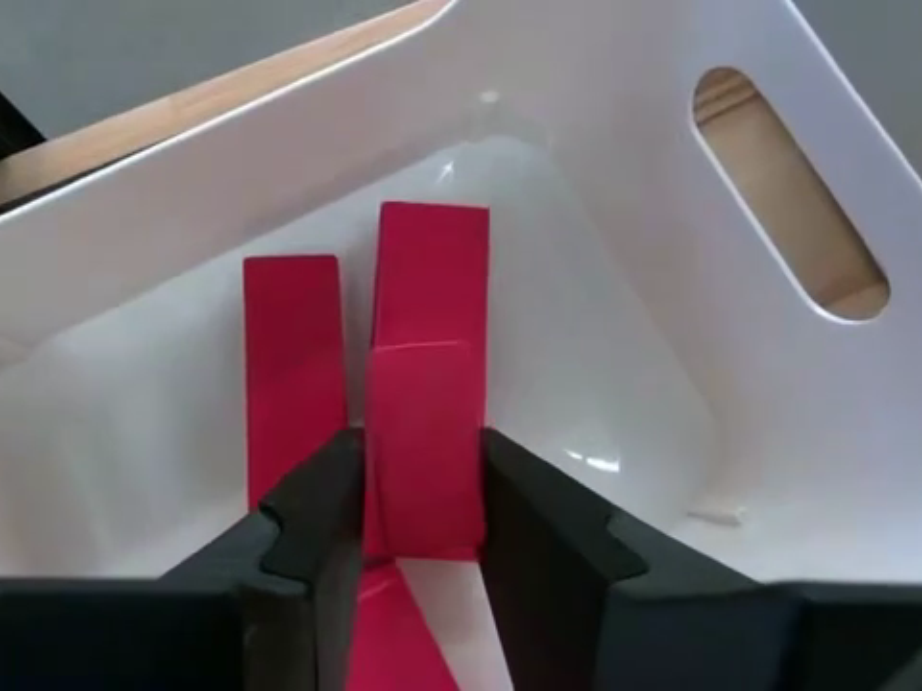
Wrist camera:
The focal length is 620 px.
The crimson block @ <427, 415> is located 13 millimetres from the end effector's fingertips.
